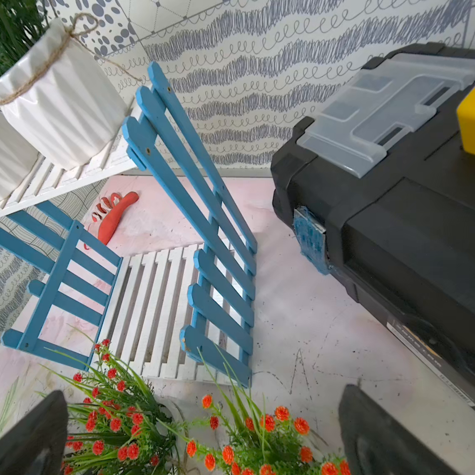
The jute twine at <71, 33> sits 267 millimeters from the gripper's fingertips.
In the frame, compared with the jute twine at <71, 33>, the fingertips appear lower.
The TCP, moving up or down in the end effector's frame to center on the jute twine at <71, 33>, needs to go 129 millimeters up.
